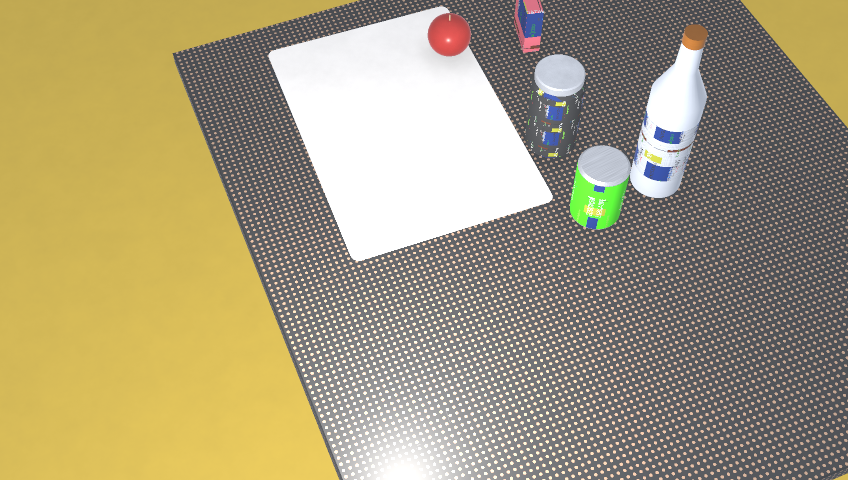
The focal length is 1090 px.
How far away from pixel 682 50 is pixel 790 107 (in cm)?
39.7

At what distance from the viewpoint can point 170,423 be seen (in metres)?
2.111

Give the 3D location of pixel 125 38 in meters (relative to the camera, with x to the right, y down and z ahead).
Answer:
(-0.740, -0.499, 2.710)

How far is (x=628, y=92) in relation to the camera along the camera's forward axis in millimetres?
1752

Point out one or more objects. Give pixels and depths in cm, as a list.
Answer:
- bottle (671, 120): 149.1 cm
- can (599, 186): 151.0 cm

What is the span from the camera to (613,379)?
1.456 metres

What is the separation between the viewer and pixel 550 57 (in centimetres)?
158.5

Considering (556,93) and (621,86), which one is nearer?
(556,93)

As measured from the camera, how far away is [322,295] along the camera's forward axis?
153.1 cm

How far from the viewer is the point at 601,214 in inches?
61.48

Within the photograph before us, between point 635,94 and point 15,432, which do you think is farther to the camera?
point 15,432

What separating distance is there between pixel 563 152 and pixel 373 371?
0.462 m

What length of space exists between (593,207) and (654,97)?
0.176 metres

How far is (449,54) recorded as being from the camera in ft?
5.807

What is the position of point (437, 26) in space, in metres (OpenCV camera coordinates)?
(0.022, -0.342, 1.753)

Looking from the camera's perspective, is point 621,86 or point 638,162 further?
point 621,86

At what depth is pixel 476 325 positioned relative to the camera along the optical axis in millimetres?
1503

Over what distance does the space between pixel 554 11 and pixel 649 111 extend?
16.21 inches
